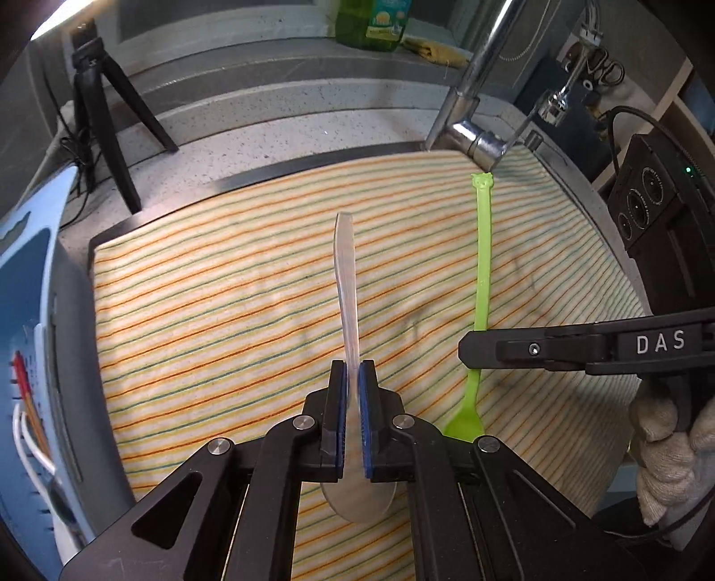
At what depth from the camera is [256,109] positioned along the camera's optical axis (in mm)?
260

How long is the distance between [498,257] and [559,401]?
129 mm

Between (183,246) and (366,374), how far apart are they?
0.465 ft

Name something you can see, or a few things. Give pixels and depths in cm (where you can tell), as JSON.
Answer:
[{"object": "chrome faucet", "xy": [469, 134], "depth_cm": 23.9}, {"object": "blue plastic holder", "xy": [27, 268]}, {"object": "green spoon", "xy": [483, 255], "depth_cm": 12.8}, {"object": "striped cloth", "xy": [224, 313], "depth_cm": 14.3}]

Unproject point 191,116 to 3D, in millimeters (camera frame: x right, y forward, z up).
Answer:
(-182, 220, 204)

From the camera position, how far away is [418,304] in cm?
17.0

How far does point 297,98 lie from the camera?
10.81 inches

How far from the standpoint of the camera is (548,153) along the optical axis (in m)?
0.402

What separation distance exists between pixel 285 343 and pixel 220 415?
0.054 m

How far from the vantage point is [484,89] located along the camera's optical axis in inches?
15.04

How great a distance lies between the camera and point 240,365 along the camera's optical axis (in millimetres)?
134

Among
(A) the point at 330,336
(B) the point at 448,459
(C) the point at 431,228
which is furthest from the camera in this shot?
(C) the point at 431,228

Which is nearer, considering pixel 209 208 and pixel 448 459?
pixel 448 459

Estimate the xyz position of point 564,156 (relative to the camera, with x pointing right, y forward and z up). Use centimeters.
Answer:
(43.3, 37.7, 28.7)

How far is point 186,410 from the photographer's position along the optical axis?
117 mm

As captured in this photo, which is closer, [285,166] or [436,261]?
[436,261]

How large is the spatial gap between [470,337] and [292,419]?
0.299 feet

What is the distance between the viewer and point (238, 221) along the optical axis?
0.170 metres
